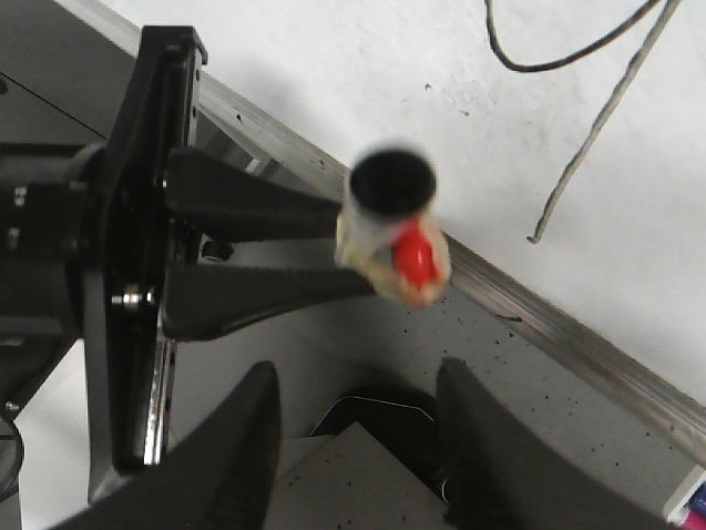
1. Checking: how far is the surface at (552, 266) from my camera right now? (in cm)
approximately 20.2 cm
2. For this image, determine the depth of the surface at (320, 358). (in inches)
approximately 48.4 in
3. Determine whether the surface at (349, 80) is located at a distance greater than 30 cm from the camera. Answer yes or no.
no
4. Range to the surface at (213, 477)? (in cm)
approximately 7.2 cm
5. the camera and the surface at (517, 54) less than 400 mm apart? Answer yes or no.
yes
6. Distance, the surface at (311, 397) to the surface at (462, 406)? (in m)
approximately 1.165 m
